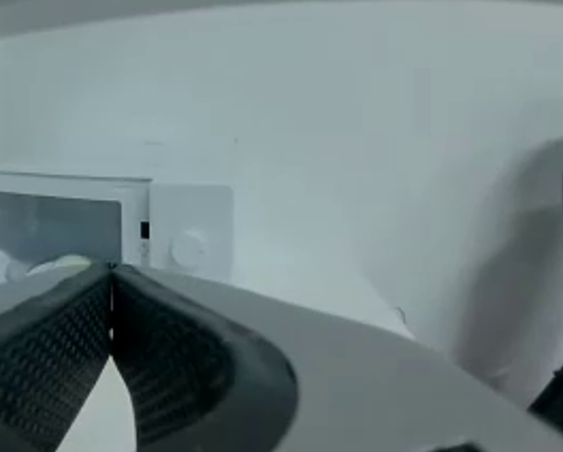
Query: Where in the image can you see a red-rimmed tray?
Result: not visible
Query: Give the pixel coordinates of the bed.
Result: not in view
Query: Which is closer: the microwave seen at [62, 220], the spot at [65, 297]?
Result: the spot at [65, 297]
